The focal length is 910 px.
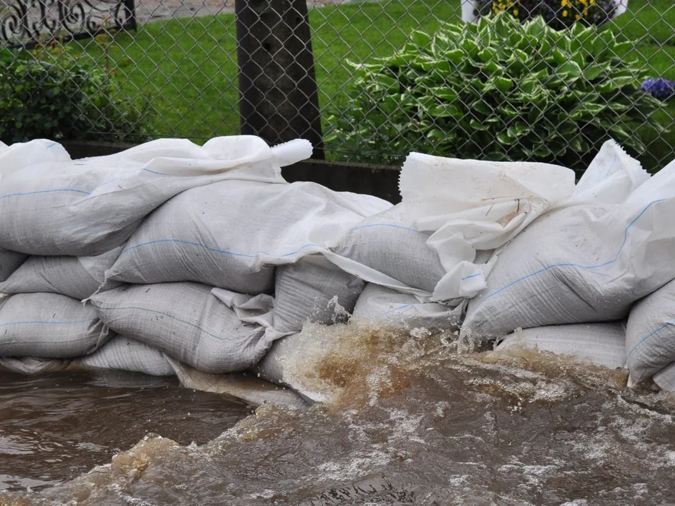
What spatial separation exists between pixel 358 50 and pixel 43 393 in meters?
3.40

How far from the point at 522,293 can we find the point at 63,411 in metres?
1.46

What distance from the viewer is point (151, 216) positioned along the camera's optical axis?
3079 millimetres

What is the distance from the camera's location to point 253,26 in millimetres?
4182

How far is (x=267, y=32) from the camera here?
13.7 ft

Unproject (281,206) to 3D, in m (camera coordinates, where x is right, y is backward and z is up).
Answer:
(-0.19, -3.05, 0.15)

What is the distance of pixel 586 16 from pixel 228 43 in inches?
110

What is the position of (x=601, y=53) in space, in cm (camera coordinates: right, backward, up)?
(115, -399, 87)

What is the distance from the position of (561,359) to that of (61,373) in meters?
1.73

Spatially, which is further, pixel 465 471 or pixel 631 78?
pixel 631 78

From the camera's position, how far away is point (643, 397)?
2.49 meters

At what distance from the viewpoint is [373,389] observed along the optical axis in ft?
8.49

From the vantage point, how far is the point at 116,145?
14.6 feet

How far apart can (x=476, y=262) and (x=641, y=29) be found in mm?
3717

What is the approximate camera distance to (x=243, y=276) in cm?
294

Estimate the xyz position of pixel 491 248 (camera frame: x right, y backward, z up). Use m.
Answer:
(0.48, -2.86, 0.01)

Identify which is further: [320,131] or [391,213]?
[320,131]

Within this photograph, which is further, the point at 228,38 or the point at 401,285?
the point at 228,38

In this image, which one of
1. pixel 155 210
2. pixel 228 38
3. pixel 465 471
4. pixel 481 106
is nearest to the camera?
pixel 465 471

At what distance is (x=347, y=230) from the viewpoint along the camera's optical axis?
9.53ft

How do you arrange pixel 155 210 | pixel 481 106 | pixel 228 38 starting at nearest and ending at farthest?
pixel 155 210 → pixel 481 106 → pixel 228 38

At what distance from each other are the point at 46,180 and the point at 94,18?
279 centimetres

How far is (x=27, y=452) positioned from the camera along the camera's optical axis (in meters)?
2.55
